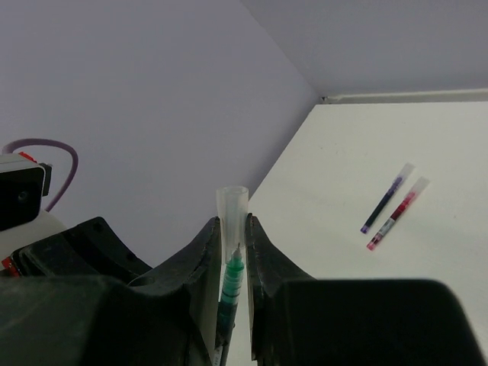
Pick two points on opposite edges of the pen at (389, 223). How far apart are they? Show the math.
Real span ≈ 14.1 cm
Edges: (370, 249), (425, 178)
Span in the image = √((425 − 370)² + (249 − 178)²) = 90 px
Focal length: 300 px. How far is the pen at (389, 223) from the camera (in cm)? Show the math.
Depth = focal length × real span ÷ span in the image = 300 × 14.1 ÷ 90 = 47.0 cm
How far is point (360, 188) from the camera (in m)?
0.55
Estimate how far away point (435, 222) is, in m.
0.42
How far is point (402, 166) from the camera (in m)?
0.51
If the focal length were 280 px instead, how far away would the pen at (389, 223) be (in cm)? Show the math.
Depth = focal length × real span ÷ span in the image = 280 × 14.1 ÷ 90 = 43.9 cm
